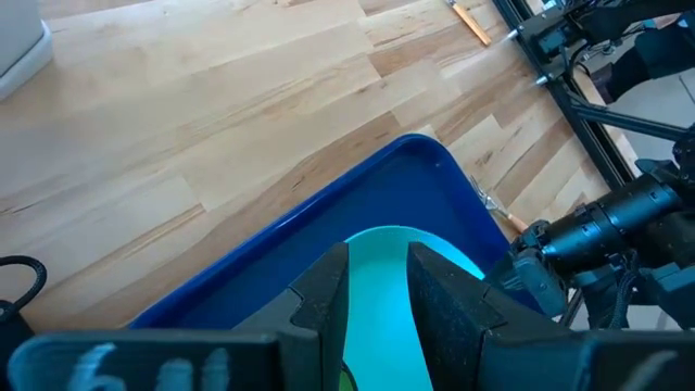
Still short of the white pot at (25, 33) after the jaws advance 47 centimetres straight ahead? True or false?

False

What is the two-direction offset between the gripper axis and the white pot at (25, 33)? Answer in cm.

Move 26.1 centimetres to the left and 8.3 centimetres up.

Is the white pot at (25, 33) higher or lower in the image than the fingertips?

In the image, the white pot at (25, 33) appears higher than the fingertips.

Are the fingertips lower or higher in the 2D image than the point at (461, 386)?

In the 2D image, the fingertips appear higher than the point at (461, 386).

